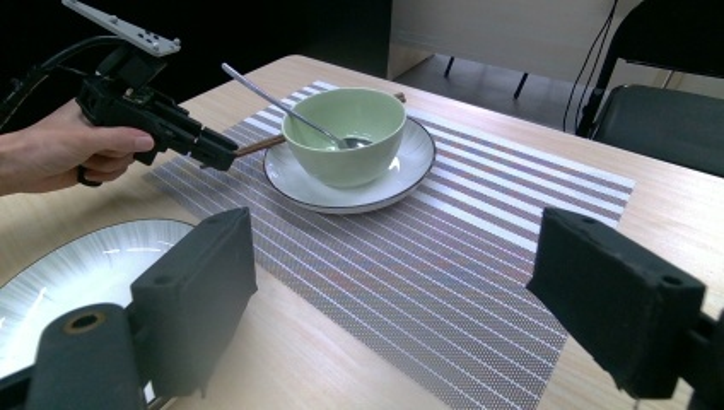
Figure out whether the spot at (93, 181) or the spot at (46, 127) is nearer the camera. the spot at (46, 127)
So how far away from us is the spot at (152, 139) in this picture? approx. 33.7cm
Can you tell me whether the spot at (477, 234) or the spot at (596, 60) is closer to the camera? the spot at (477, 234)
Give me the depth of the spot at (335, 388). approx. 24.6cm
